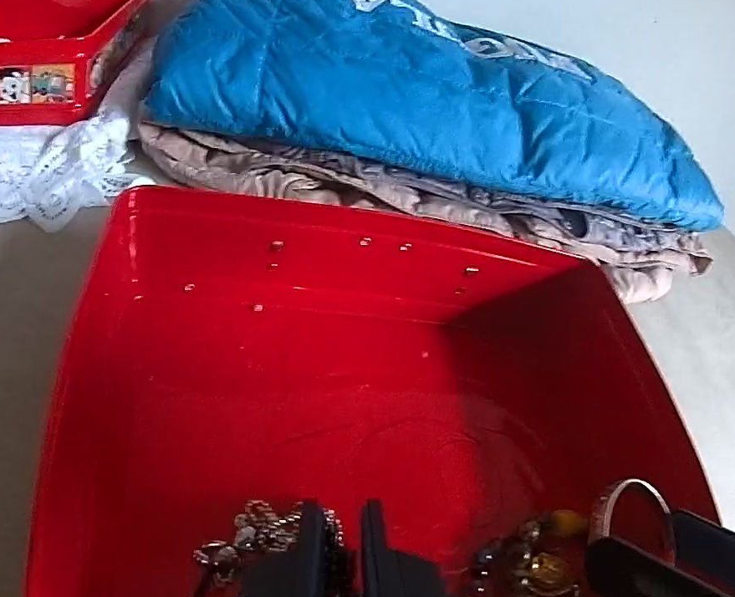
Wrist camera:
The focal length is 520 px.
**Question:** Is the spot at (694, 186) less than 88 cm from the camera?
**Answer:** yes

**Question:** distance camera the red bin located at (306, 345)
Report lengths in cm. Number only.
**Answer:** 25.3

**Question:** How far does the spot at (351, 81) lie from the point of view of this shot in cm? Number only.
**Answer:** 30.3

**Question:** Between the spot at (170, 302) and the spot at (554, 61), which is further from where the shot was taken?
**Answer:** spot at (554, 61)

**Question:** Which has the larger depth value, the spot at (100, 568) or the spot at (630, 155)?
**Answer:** spot at (630, 155)

